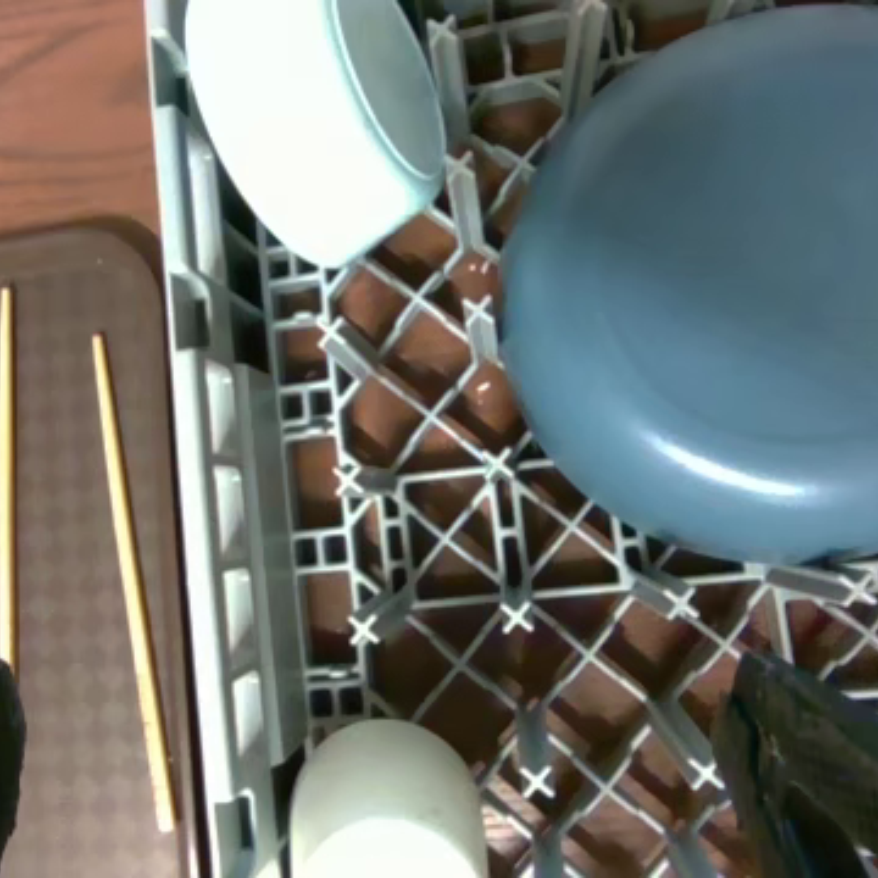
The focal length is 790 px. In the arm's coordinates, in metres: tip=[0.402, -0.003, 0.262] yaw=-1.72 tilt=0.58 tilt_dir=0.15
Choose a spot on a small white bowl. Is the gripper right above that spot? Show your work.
Small white bowl: pixel (313, 89)
Spot straight below the gripper: (473, 589)
Error right in the picture ≈ -0.043 m
Error up in the picture ≈ 0.164 m
Picture right, in the arm's axes = (cos(yaw), sin(yaw)) = (cos(-1.72), sin(-1.72)) = (-0.149, -0.989)
Picture up, in the arm's axes = (-sin(yaw), cos(yaw)) = (0.989, -0.149)
Move = error right × picture right + error up × picture up = -0.043 × (-0.149, -0.989) + 0.164 × (0.989, -0.149) = (0.169, 0.018) m
New position = tip + move = (0.402, -0.003) + (0.169, 0.018) = (0.571, 0.015) m
Length of the move = √(0.169² + 0.018²) = 0.170 m
Lined up (within 0.02 m)? 0.170 ≥ 0.02, so no
